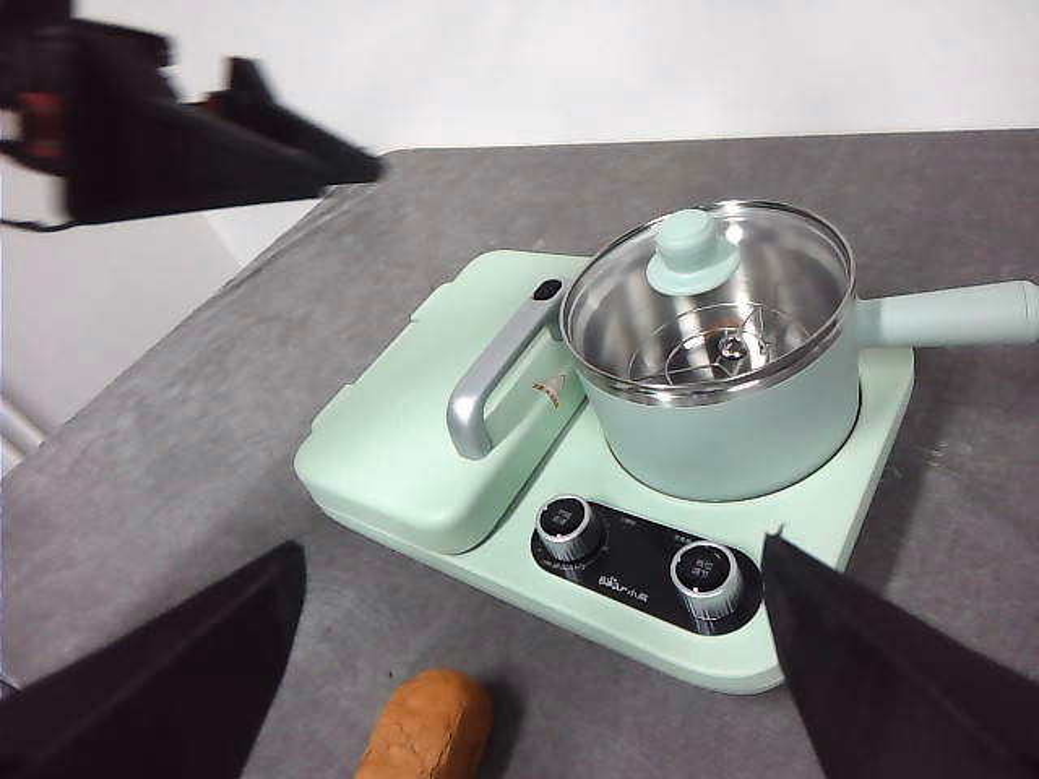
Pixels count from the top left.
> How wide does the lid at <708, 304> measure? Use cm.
9.8 cm wide.
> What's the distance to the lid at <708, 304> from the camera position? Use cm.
Roughly 38.2 cm from the viewpoint.
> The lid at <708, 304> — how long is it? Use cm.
Looks like 15.0 cm.
